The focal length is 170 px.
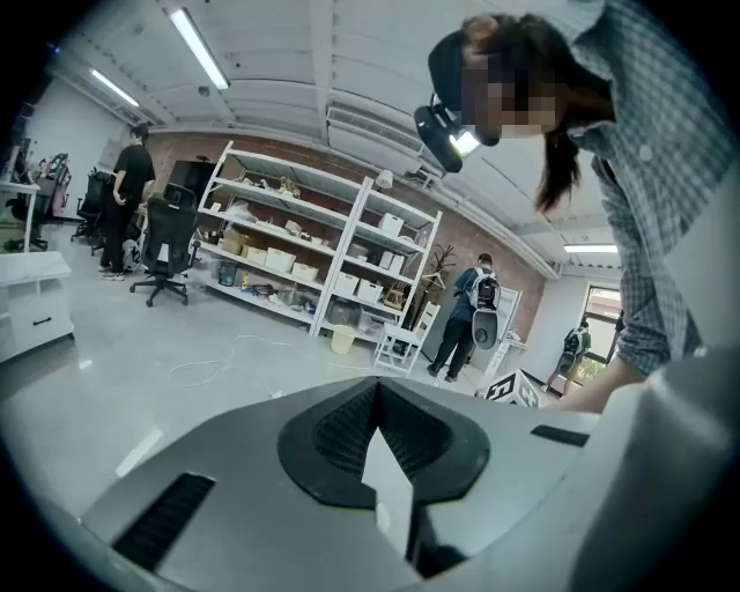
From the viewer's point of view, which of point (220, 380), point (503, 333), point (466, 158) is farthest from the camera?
point (503, 333)

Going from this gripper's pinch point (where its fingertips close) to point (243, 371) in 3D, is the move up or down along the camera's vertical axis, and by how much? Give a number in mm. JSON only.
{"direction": "down", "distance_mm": 483}

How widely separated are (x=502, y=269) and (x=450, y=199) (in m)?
1.815

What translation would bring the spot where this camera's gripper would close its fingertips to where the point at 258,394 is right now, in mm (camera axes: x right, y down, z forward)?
(-697, 563, 739)

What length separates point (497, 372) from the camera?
2739mm

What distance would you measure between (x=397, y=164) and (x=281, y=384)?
284.3 cm

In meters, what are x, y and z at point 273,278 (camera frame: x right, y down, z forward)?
(-1.458, -0.215, 2.349)

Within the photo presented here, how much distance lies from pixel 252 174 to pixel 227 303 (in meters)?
1.977

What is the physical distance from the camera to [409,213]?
204.9 cm

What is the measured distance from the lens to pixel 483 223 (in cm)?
261.3

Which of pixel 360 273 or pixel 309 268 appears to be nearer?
pixel 309 268

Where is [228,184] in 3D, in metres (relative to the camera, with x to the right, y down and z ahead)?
(-1.748, -1.313, 1.539)

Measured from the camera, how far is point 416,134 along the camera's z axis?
176.0 cm

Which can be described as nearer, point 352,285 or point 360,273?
point 352,285

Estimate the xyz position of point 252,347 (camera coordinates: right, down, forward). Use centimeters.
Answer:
(-100.6, 46.0, 125.5)

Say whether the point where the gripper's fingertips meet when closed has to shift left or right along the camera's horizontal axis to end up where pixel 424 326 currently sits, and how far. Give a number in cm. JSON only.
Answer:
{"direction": "right", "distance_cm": 56.7}

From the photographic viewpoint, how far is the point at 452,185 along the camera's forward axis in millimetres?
2538

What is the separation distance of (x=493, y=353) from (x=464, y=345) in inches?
46.90

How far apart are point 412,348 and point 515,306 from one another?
5.515ft

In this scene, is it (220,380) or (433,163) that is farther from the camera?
(433,163)

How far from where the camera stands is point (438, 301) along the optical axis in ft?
9.385

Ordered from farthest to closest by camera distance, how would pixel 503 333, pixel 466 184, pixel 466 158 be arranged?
pixel 466 184, pixel 503 333, pixel 466 158

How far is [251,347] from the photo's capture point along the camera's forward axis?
125.0 cm

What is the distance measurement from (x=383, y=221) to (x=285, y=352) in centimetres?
180.1

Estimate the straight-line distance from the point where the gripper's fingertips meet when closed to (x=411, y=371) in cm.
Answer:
208.3

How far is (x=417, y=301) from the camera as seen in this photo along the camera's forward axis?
2693 millimetres

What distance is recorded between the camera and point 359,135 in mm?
1760
